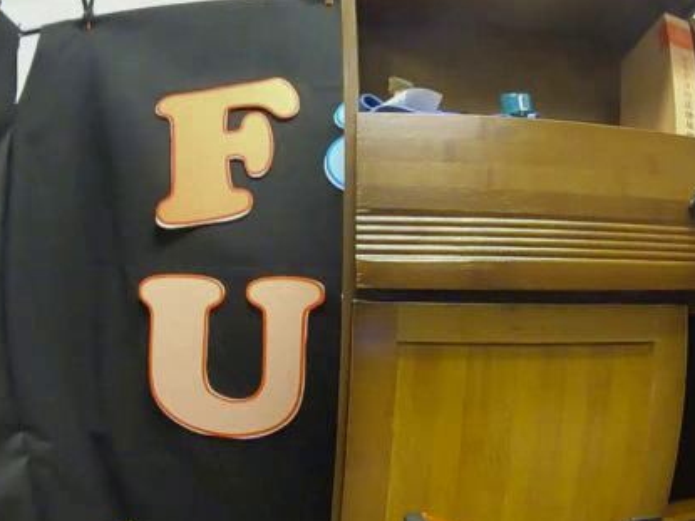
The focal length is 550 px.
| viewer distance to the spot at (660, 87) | 0.60 meters |
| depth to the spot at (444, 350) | 0.37 meters |
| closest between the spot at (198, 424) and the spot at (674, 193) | the spot at (674, 193) |
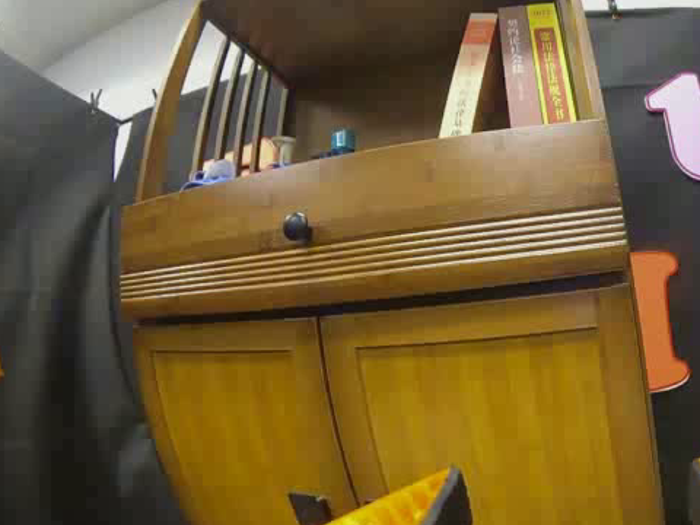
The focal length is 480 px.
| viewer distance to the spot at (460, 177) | 0.39 meters |
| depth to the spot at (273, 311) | 0.46 meters |
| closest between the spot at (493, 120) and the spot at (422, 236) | the spot at (422, 236) |
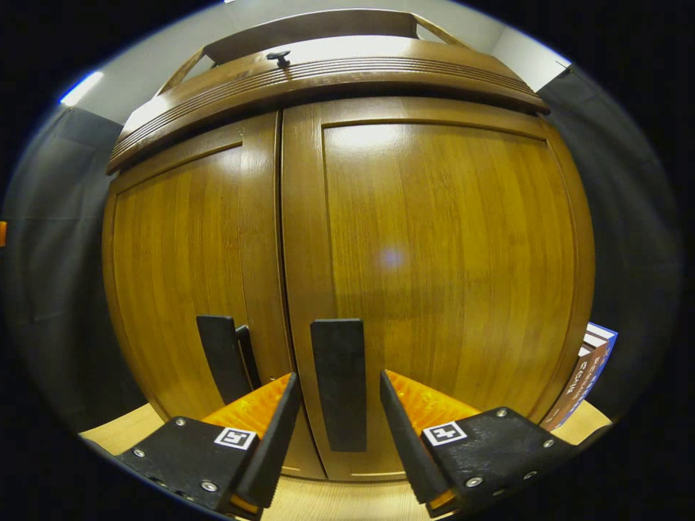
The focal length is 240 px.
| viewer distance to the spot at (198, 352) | 0.18 meters |
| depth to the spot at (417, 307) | 0.16 meters |
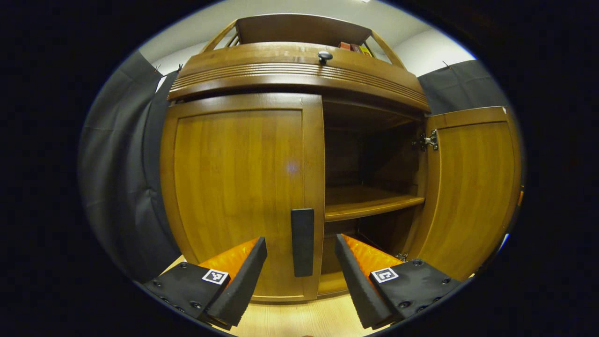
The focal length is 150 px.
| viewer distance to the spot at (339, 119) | 0.34 meters |
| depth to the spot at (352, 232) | 0.63 meters |
